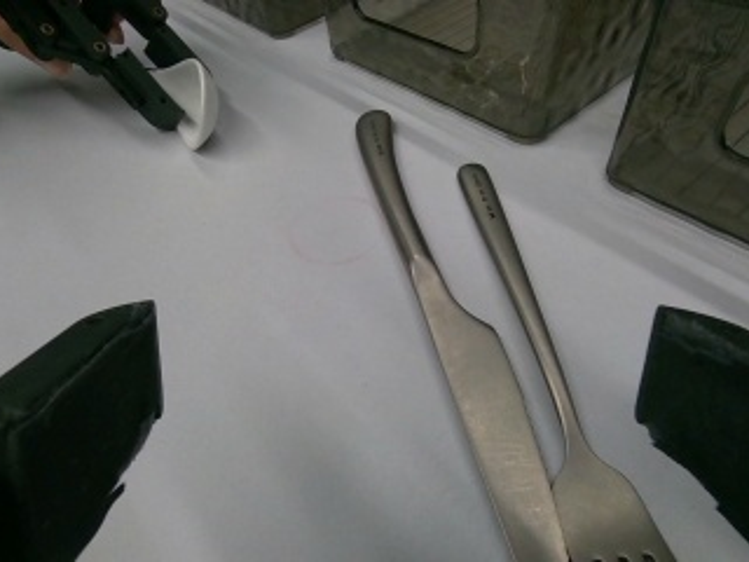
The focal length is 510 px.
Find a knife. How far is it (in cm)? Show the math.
Position in the image: (483, 380)
Edge pixels: (435, 348), (490, 327)
Size in pixels = sqrt((490 - 435)**2 + (348 - 327)**2) = 59 px
Actual size ~ 1.9 cm
Depth = focal length * actual size / size in pixels = 510 * 1.9 / 59 = 16.4 cm
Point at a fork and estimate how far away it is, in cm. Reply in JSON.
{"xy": [607, 521], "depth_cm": 12.7}
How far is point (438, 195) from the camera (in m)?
0.215
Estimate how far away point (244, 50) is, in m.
0.330
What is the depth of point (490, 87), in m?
0.225
